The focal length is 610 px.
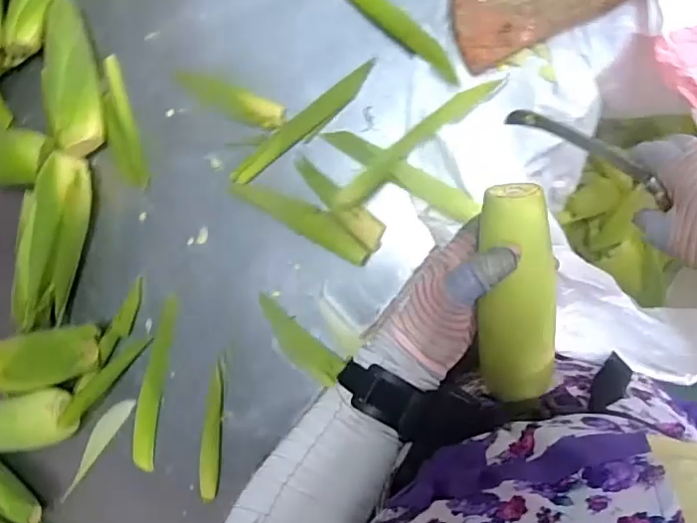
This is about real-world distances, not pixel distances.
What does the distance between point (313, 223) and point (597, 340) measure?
33.4 centimetres

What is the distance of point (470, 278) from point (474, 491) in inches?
5.76

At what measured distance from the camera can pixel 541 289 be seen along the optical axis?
16.54 inches

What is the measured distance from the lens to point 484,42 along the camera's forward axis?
53.9cm

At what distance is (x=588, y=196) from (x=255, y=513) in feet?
1.780

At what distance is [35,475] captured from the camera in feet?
2.279

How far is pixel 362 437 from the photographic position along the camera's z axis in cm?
42.3

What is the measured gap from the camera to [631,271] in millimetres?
818

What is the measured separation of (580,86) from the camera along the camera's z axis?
56.1cm

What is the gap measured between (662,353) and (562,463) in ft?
1.367

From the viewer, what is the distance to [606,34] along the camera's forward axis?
55.1 cm

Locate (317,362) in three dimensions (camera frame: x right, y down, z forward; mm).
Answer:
(-35, 104, 632)

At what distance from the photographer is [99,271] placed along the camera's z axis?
2.248 feet

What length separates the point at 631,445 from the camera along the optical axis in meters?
0.297

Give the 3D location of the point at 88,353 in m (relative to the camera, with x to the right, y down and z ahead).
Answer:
(-0.304, 0.108, 0.651)

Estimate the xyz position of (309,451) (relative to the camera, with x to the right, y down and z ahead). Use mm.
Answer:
(-33, 135, 422)
